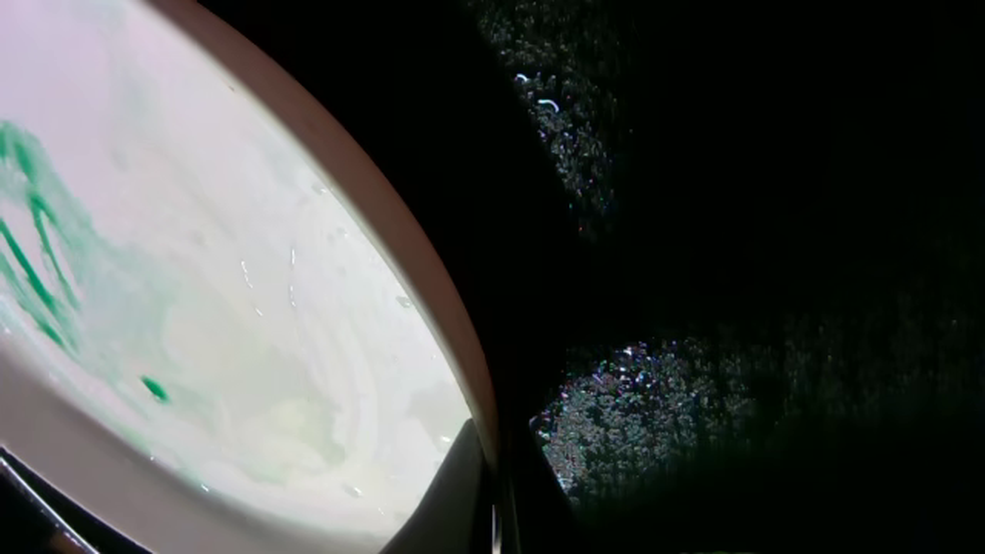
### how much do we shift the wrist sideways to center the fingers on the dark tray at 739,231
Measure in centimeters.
right by 4 cm

